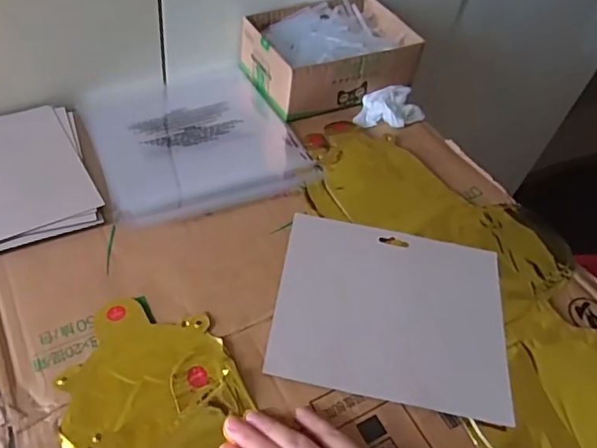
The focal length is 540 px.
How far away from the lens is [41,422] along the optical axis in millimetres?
376

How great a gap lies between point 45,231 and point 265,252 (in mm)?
202

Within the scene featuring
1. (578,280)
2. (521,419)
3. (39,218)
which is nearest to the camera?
(521,419)

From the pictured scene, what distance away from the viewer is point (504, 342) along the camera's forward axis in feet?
1.53

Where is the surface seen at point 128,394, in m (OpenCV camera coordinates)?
(-0.127, 0.127, 0.395)

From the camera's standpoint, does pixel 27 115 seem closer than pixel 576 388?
No

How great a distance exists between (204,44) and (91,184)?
13.95 inches

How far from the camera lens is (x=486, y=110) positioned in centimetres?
154.5

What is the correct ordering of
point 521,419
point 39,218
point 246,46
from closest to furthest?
1. point 521,419
2. point 39,218
3. point 246,46

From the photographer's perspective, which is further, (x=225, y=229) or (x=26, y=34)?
(x=26, y=34)

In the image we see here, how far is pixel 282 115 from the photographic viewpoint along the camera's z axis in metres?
0.62

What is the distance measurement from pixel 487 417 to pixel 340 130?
0.33 m

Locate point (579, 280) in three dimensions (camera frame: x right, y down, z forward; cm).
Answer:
(26.3, 5.3, 53.4)

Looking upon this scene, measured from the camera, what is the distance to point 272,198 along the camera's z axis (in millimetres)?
547

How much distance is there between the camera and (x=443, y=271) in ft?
1.65

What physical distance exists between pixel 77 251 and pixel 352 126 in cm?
32.9

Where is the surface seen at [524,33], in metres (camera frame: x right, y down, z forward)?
(0.564, -0.482, 1.393)

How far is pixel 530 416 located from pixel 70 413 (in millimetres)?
347

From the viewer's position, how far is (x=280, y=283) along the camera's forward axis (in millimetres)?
476

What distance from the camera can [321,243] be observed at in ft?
1.66

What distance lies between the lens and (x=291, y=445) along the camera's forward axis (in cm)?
37.4

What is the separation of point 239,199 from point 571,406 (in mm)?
335

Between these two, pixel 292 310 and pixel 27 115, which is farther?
pixel 27 115
